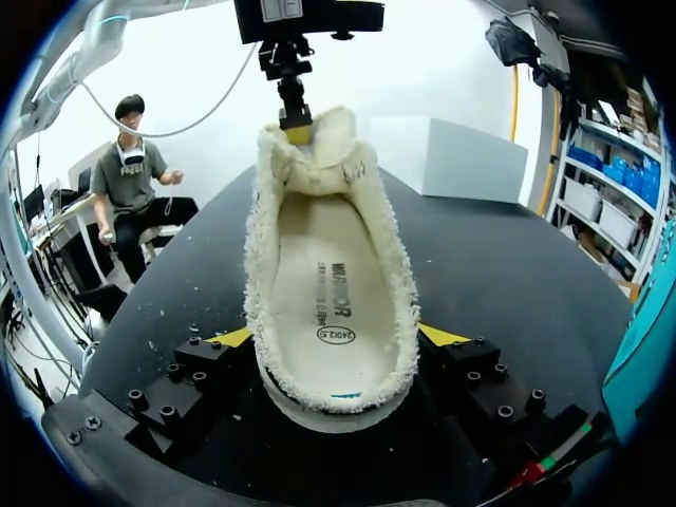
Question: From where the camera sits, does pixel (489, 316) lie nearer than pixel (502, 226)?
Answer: yes

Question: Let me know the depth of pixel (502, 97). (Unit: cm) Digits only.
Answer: 117.9

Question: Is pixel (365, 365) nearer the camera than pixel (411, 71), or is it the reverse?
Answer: pixel (365, 365)

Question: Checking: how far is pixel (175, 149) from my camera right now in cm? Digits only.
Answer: 124.7

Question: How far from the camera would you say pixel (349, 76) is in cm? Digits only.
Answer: 118.1

